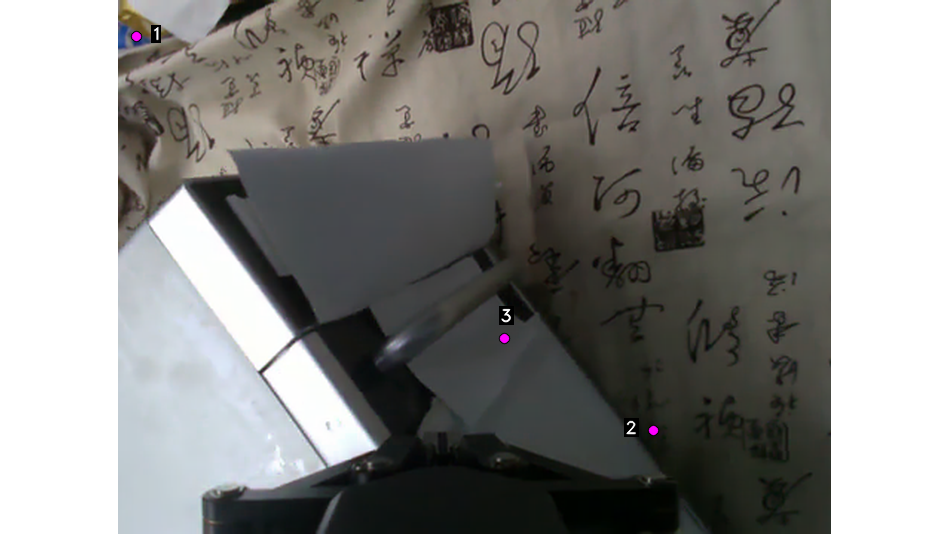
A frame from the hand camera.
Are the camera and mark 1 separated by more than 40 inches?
No
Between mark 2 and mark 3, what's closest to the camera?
Mark 3
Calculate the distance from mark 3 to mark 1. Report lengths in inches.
14.4 inches
